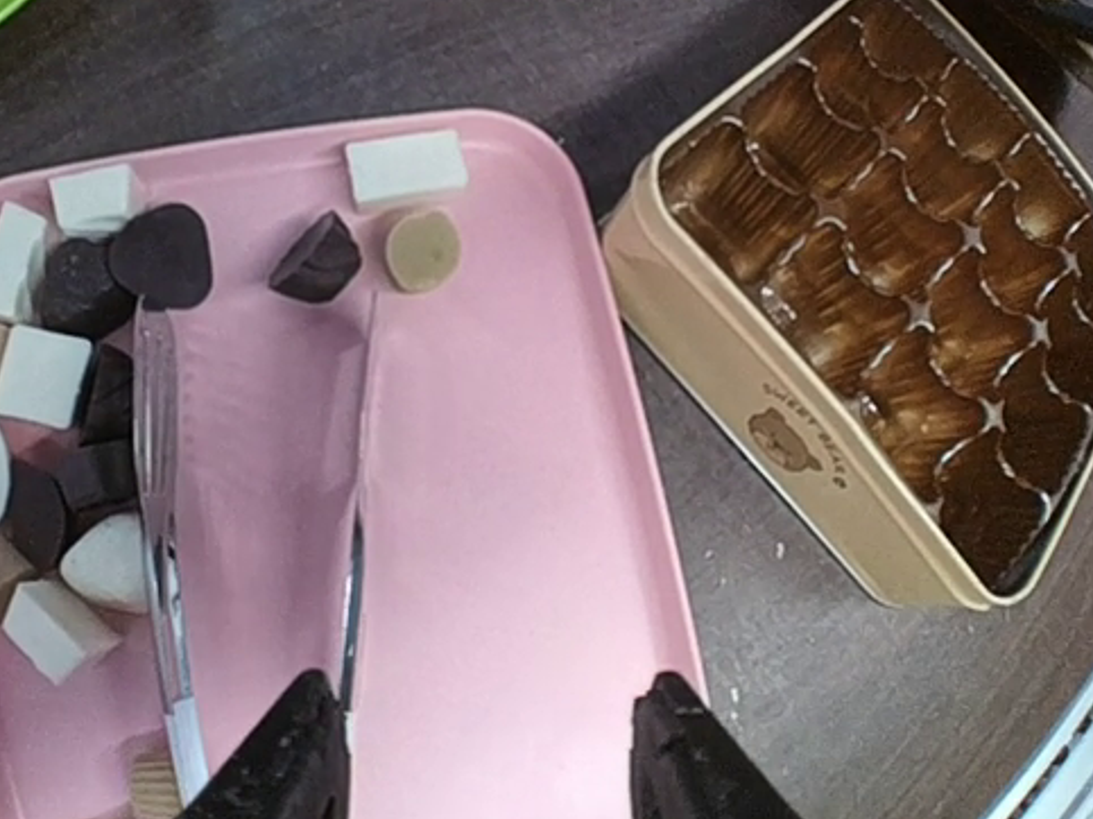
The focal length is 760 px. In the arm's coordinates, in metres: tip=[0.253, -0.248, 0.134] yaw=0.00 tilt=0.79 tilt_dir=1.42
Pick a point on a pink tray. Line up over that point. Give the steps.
Pink tray: at (523, 580)
Spot straight below the gripper: (421, 643)
Offset right in the image ≈ 0.030 m
Offset up in the image ≈ 0.019 m
Image right, in the arm's axes = (cos(yaw), sin(yaw)) = (cos(0.00), sin(0.00)) = (1.000, 0.000)
Image up, in the arm's axes = (-sin(yaw), cos(yaw)) = (0.000, 1.000)
Move = offset right × image right + offset up × image up = 0.030 × (1.000, 0.000) + 0.019 × (0.000, 1.000) = (0.030, 0.019) m
Target = tip + move = (0.253, -0.248) + (0.030, 0.019) = (0.283, -0.229) m
Distance to move = √(0.030² + 0.019²) = 0.036 m
Lined up already (within 0.02 m)? 0.036 ≥ 0.02, so no
